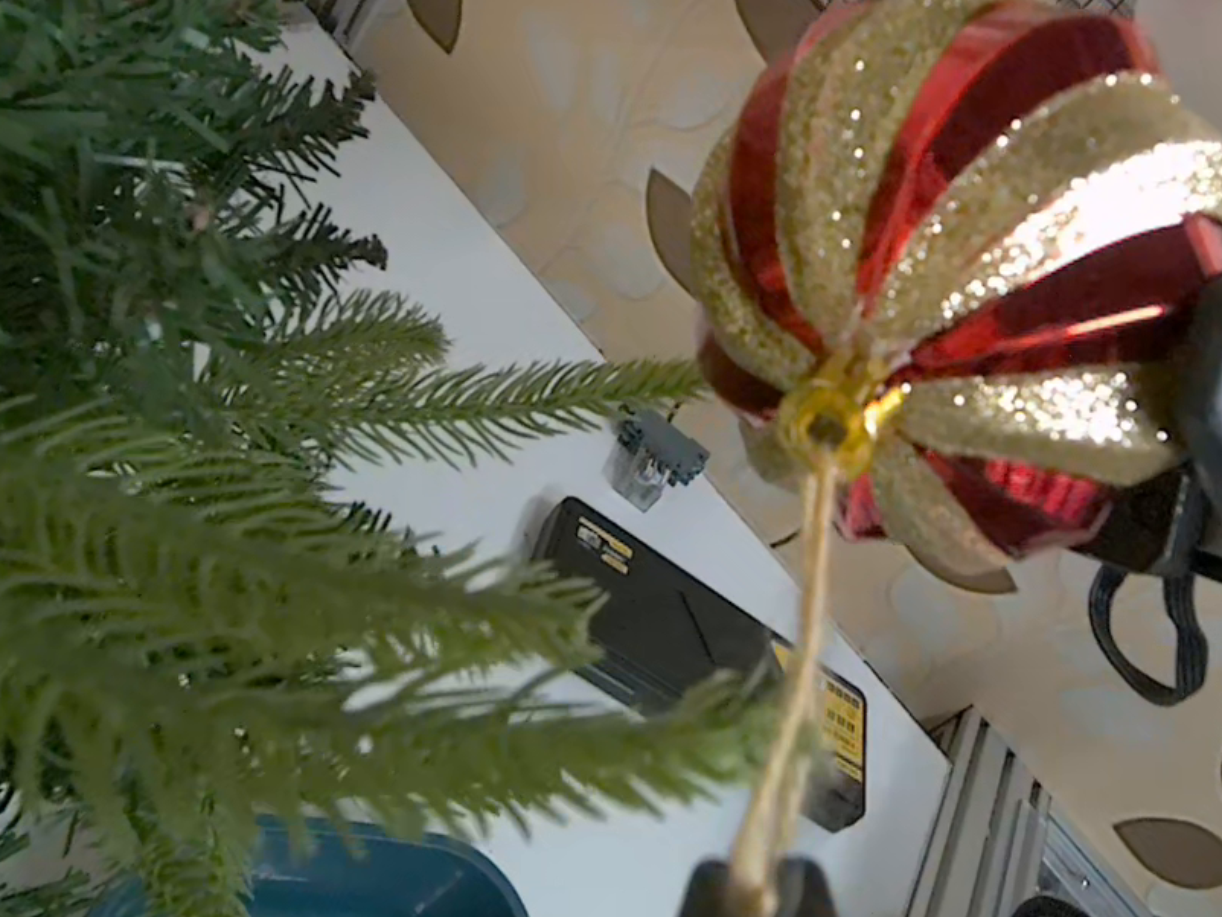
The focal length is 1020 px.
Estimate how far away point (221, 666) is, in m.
0.105
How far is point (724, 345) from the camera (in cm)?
14.7
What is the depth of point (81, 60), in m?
0.140
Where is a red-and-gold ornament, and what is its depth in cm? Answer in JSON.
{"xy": [962, 201], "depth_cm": 13.0}
